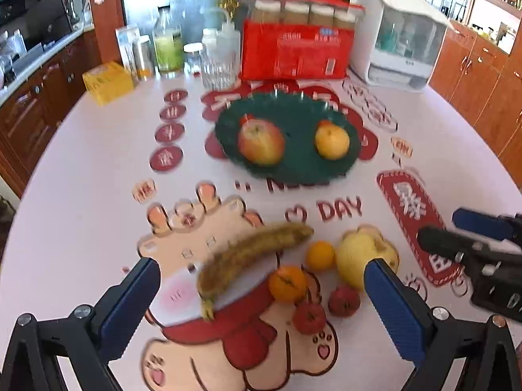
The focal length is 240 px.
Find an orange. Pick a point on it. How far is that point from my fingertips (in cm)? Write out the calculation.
Where the fingertips would meet: pixel (258, 254), depth ≈ 13.1 cm
Orange: pixel (288, 283), depth ≈ 22.2 cm
Forward = object depth − fingertip depth = 22.2 − 13.1 = 9.1 cm
Right of the fingertips ≈ 2.8 cm
Down from the fingertips ≈ 5.3 cm
Straight-line distance = √(forward² + right² + down²) = √(9.1² + 2.8² + 5.3²) = 10.9 cm
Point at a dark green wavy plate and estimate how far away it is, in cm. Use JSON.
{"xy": [296, 115], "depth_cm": 44.0}
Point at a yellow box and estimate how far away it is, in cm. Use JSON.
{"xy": [107, 81], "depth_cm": 46.0}
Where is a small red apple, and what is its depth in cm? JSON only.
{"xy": [310, 317], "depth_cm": 20.7}
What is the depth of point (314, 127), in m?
0.42
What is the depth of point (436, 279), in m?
0.25
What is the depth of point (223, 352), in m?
0.20
